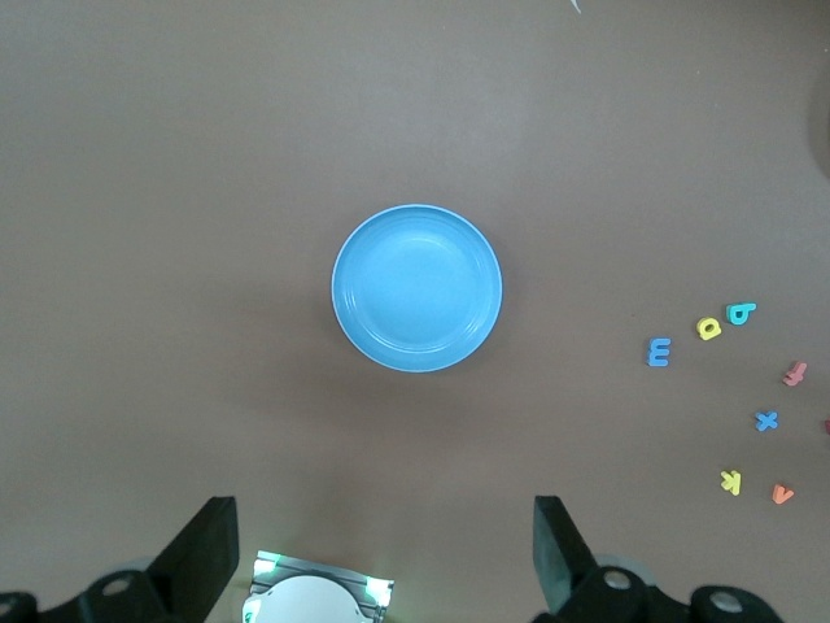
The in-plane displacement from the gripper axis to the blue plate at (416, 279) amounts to 0.7 cm right and 6.8 cm up.
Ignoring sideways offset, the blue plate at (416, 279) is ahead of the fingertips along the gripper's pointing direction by 44.0 cm.
